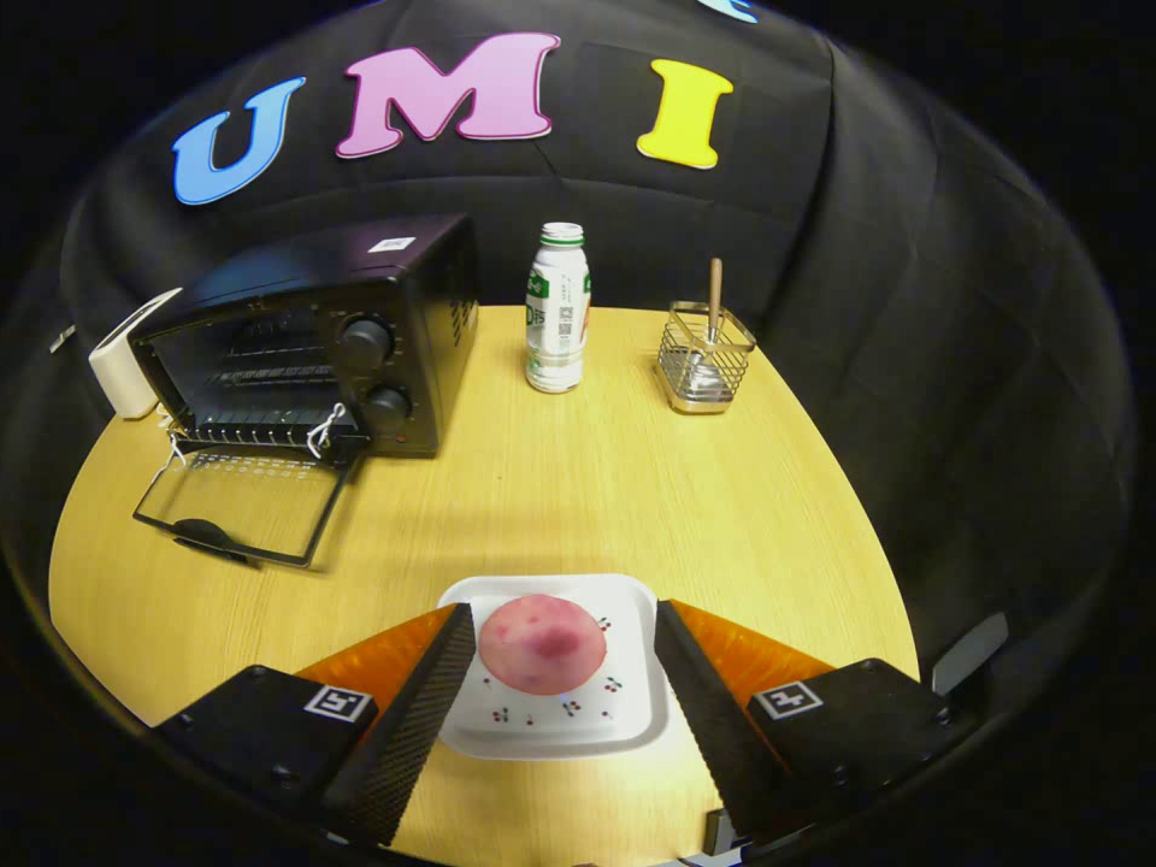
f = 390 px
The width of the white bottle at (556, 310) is 6.1 cm.
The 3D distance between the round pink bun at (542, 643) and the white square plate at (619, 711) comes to 7.6 cm.
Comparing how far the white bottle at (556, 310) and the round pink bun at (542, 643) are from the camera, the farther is the white bottle.
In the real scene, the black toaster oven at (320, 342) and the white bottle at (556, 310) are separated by 21.7 cm, point to point.
